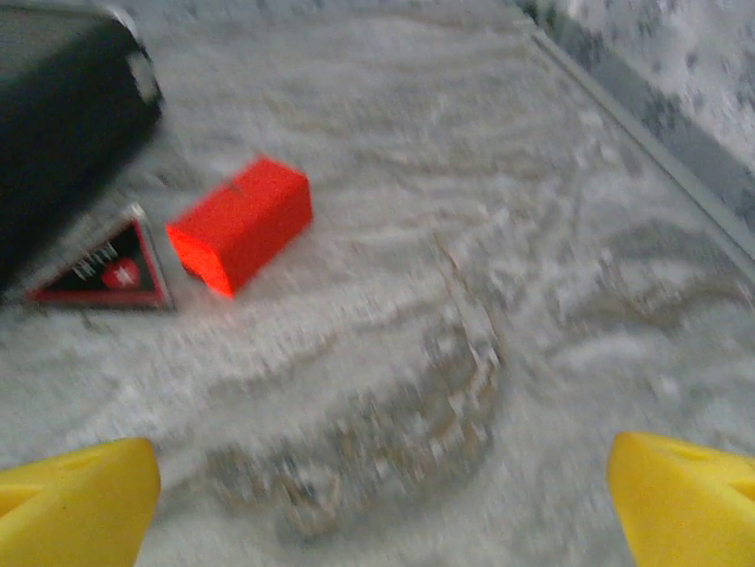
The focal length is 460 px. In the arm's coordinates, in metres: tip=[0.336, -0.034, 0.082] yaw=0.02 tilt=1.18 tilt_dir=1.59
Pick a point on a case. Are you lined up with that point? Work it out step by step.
Case: at (59, 118)
Where the gripper would land if it went straight down: (383, 541)
Offset right in the picture ≈ -0.146 m
Offset up in the picture ≈ 0.160 m
Picture right, in the arm's axes = (cos(yaw), sin(yaw)) = (cos(0.02), sin(0.02)) = (1.000, 0.020)
Picture up, in the arm's axes = (-sin(yaw), cos(yaw)) = (-0.020, 1.000)
Move = offset right * picture right + offset up * picture up = -0.146 * (1.000, 0.020) + 0.160 * (-0.020, 1.000) = (-0.149, 0.157) m
Goal = tip + move = (0.336, -0.034) + (-0.149, 0.157) = (0.187, 0.123) m
Length of the move = sqrt((-0.149)^2 + 0.157^2) = 0.216 m
Lined up (within 0.02 m)? 0.216 >= 0.02, so no
